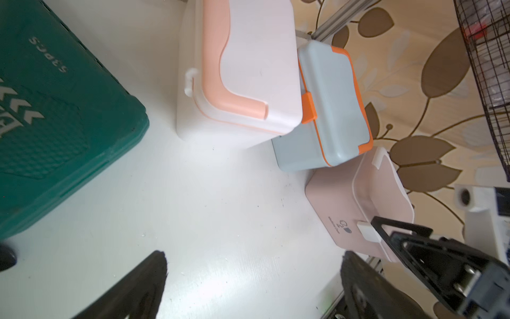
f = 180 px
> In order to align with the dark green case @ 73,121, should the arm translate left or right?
Left, no doubt.
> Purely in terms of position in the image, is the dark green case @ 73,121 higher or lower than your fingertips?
In the image, the dark green case @ 73,121 appears higher than the fingertips.
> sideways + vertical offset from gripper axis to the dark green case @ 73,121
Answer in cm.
The gripper should go 19.6 centimetres left and 3.5 centimetres up.
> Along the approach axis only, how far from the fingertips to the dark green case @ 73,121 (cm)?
Close to 12.6 centimetres.
